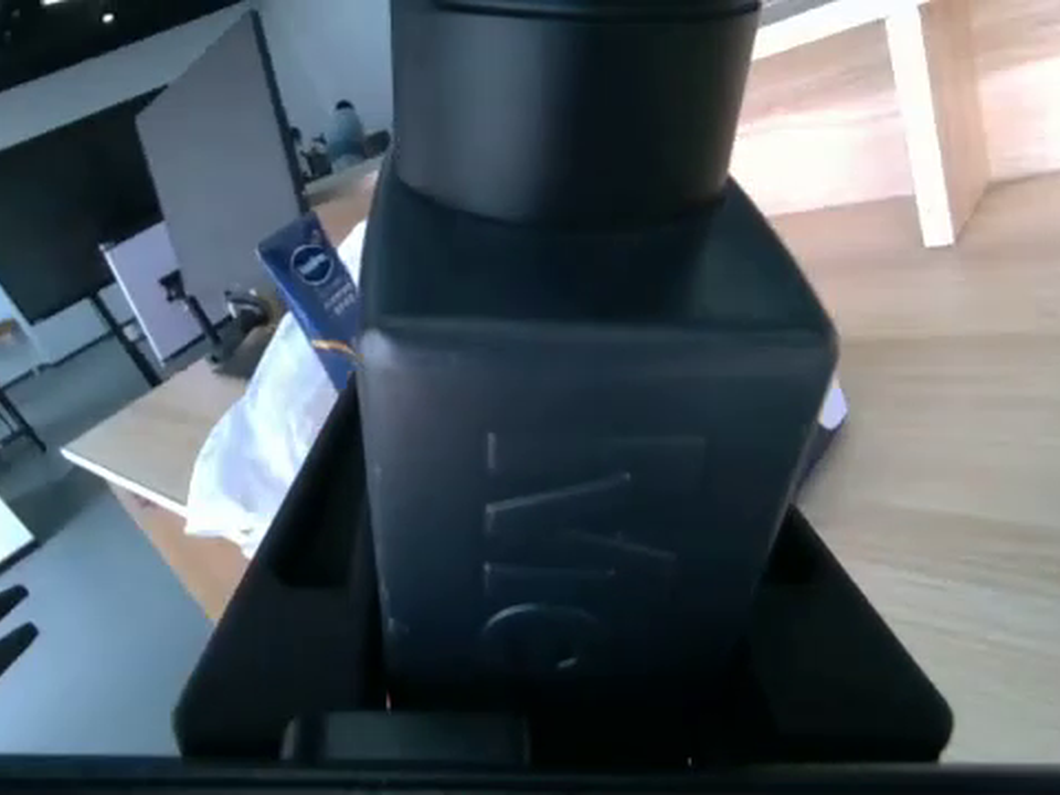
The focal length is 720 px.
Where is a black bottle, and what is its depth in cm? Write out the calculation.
Location: (599, 345)
Edges: (361, 354), (835, 354)
Span in the image = 835 − 361 = 474 px
Real span ≈ 3.6 cm
Distance = focal length × real span / span in the image = 720 × 3.6 / 474 = 5.5 cm
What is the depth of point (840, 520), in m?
0.320
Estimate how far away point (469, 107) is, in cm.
6.0
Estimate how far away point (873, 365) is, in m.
0.404
